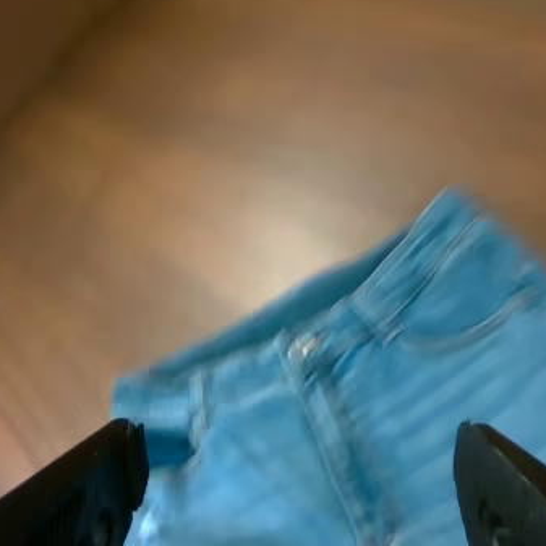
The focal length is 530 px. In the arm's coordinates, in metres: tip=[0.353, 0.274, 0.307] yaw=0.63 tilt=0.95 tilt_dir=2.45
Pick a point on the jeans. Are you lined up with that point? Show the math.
Jeans: pixel (302, 415)
Spot straight below the gripper: (448, 503)
Error right in the picture: about -0.108 m
Error up in the picture: about 0.065 m
Picture right, in the arm's axes = (cos(yaw), sin(yaw)) = (cos(0.63), sin(0.63)) = (0.808, 0.589)
Picture up, in the arm's axes = (-sin(yaw), cos(yaw)) = (-0.589, 0.808)
Move = error right * picture right + error up * picture up = -0.108 * (0.808, 0.589) + 0.065 * (-0.589, 0.808) = (-0.126, -0.011) m
Target = tip + move = (0.353, 0.274) + (-0.126, -0.011) = (0.227, 0.263) m
Length of the move = sqrt((-0.126)^2 + (-0.011)^2) = 0.126 m
Lined up (within 0.02 m)? 0.126 >= 0.02, so no
